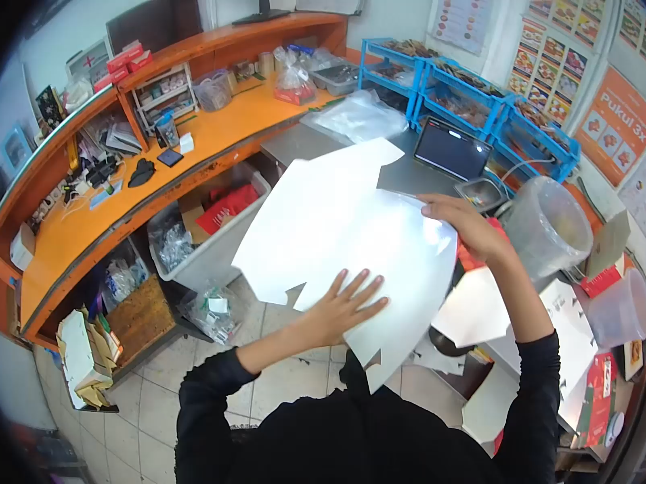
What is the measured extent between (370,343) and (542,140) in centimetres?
76.7

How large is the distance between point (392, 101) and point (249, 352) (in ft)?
3.435

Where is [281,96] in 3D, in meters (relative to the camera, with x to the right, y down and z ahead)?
(-0.200, -0.661, 0.981)

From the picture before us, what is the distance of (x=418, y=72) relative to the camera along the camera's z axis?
0.673 meters

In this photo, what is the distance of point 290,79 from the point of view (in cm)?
89.8

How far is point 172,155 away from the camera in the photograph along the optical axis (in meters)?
0.862

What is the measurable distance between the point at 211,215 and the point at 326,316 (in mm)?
979

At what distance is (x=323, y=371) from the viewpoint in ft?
3.870

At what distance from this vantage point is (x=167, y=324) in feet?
2.896

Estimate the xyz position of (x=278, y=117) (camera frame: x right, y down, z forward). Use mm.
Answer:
(-189, -509, 923)

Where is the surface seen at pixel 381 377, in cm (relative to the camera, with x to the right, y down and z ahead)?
(7.2, 17.3, 27.6)

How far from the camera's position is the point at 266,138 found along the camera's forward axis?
3.027 ft

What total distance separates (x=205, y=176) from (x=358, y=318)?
0.809 metres

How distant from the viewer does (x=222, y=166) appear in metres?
0.879

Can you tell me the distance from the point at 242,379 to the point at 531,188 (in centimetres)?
73.6

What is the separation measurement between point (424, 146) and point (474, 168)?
0.192 metres

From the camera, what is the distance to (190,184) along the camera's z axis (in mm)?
834

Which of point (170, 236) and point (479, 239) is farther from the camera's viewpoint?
point (170, 236)

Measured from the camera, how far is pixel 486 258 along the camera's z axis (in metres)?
0.242
